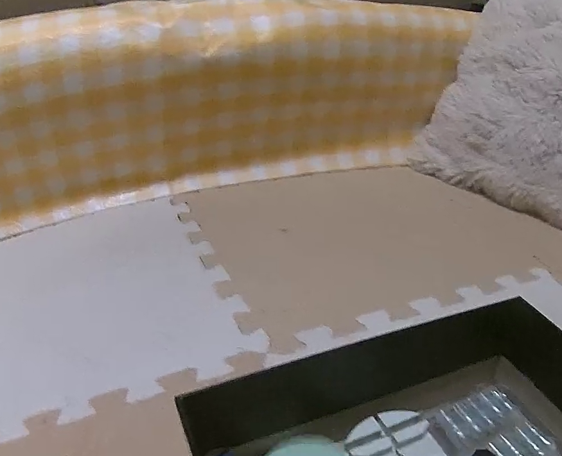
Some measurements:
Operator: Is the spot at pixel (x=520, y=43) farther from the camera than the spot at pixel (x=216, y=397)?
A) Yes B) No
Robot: A)
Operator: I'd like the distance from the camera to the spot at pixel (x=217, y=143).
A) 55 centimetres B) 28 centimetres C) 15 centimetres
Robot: A)
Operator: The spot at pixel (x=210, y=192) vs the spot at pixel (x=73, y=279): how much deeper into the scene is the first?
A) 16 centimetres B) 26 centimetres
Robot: A)
